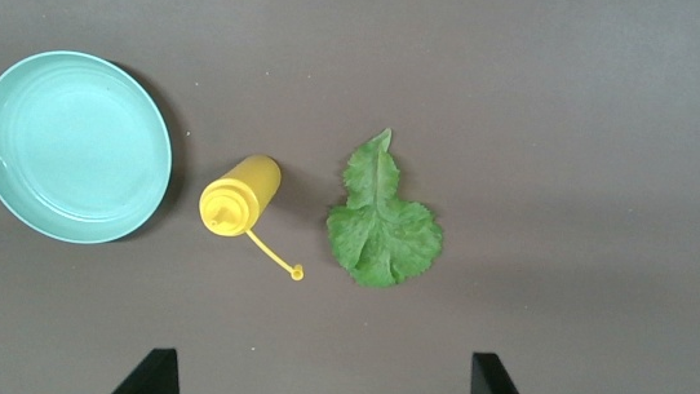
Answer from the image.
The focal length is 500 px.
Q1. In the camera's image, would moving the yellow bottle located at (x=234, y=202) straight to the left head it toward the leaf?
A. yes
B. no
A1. B

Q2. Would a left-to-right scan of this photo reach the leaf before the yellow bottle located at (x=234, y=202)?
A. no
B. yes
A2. A

